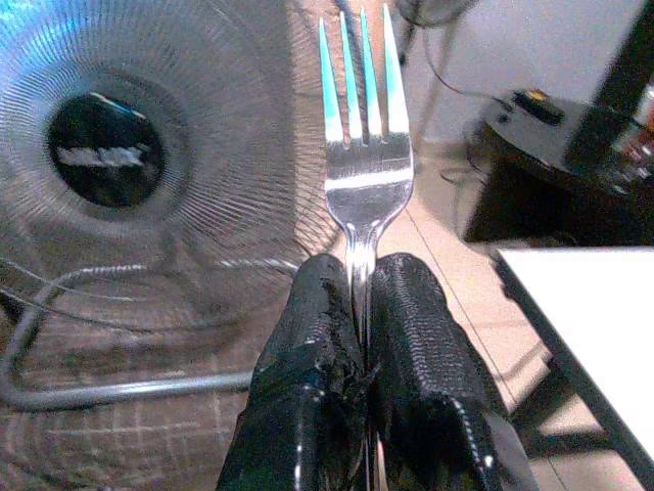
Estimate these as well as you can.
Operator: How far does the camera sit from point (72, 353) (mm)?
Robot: 504 mm
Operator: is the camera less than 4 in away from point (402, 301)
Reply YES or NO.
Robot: YES
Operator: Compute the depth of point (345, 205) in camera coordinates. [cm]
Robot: 11.0 cm
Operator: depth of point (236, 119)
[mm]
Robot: 302 mm
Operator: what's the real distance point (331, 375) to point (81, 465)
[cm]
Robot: 54.7 cm
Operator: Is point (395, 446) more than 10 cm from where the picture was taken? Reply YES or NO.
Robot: NO
